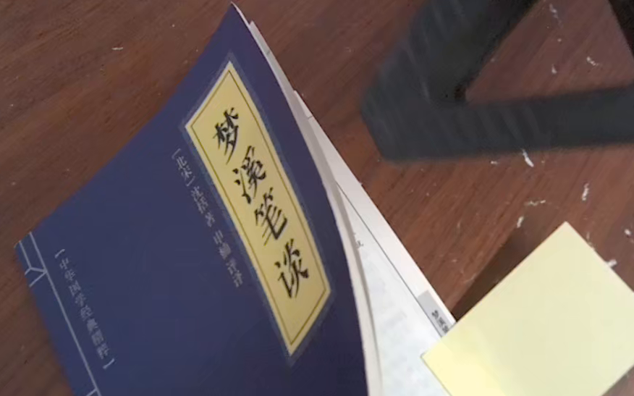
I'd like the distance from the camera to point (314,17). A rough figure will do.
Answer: From the lens, point (314,17) is about 0.25 meters away.
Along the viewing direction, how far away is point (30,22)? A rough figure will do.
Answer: By my estimate, point (30,22) is 0.26 meters from the camera.
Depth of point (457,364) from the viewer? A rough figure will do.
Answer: In this image, the depth of point (457,364) is roughly 0.19 meters.
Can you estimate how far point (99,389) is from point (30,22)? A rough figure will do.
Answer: The real-world distance between point (30,22) and point (99,389) is approximately 0.17 meters.
